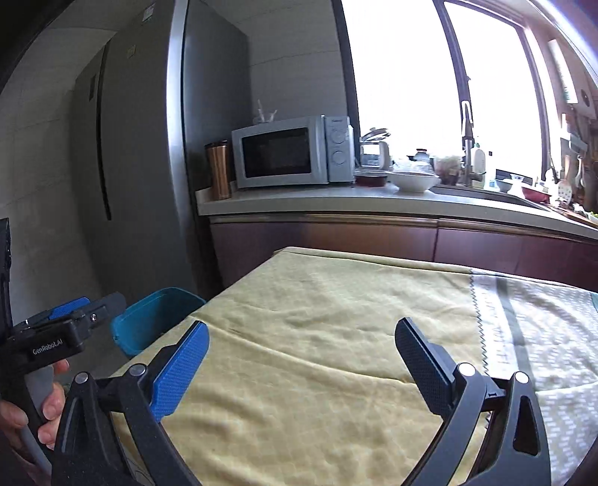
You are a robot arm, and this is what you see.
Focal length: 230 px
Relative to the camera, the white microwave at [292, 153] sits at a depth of 0.742m.
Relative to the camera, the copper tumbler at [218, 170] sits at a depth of 0.689m.
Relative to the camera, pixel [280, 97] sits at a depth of 0.970m.
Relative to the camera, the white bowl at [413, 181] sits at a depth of 0.624m.
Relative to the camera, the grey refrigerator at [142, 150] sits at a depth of 0.571m.
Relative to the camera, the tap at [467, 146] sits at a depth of 0.774m.
